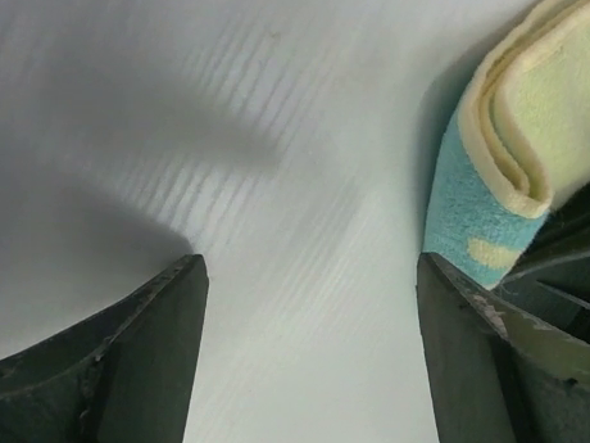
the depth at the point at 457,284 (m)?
0.114 metres.
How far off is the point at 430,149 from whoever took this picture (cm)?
19.3 centimetres.
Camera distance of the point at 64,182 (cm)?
11.9 centimetres.
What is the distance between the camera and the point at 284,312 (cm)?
18.9 centimetres.
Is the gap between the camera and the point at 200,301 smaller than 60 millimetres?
No.
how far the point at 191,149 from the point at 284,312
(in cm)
7.6 centimetres.
